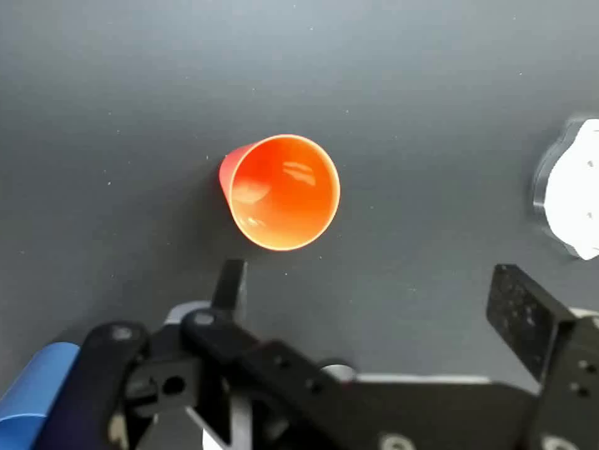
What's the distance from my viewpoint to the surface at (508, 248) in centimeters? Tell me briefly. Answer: Looks like 62.5 centimetres.
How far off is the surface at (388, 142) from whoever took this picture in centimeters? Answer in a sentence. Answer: I'd say 53.7 centimetres.
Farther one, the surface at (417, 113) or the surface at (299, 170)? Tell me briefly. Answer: Farther: the surface at (417, 113)
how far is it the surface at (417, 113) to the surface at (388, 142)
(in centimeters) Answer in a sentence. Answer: My estimate is 4.9 centimetres.
